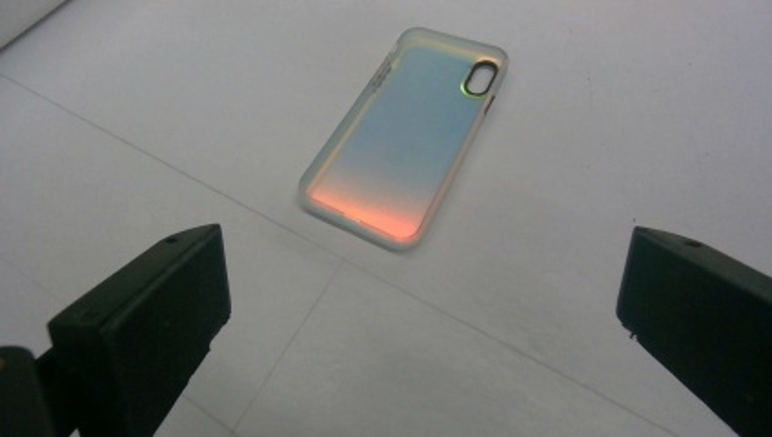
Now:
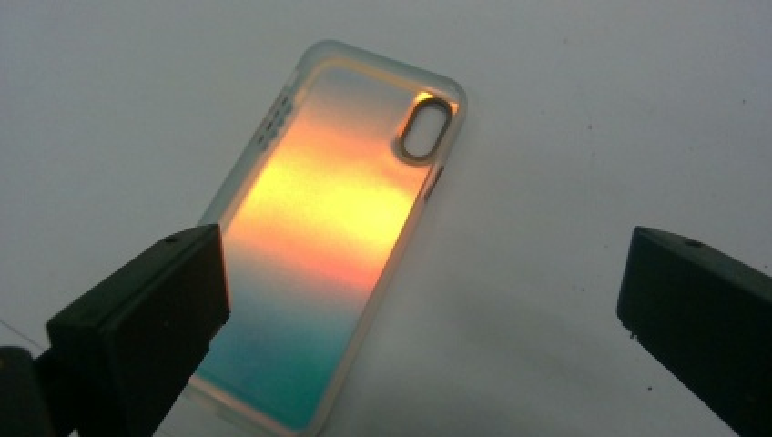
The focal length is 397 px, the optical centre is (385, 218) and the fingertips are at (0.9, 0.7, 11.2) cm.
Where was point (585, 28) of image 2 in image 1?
[584, 23]
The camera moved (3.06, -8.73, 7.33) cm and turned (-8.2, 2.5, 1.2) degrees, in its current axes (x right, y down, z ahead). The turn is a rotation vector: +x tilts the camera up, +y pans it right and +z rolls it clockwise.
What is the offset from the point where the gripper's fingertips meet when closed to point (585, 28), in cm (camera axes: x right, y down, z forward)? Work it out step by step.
Same point in image 1: (584, 23)
Lens distortion: small
Corrected for the turn = (584, 23) rotated by (8.2, -2.5, -1.2) degrees = (574, -52)
Parallax in y = -52 − 28 = -80 px
Pixels from centre = -52 − 218 = -270 px
Depth = (focal length × move down − pixels from centre × move ahead) / parallax = (397 × (-8.73) − (-270) × 7.33) / (-80) = (-3465.81 − (-1979.1)) / (-80) = -1486.71 / (-80) = 18.6 cm
Right of the camera ≈ 9.5 cm
Down from the camera ≈ -9.0 cm
From the fingertips = (right, down, depth) − fingertips = (9.5, -9.0, 18.6) − (0.9, 0.7, 11.2) = (8.6, -9.7, 7.4) cm
Between the fingers? no
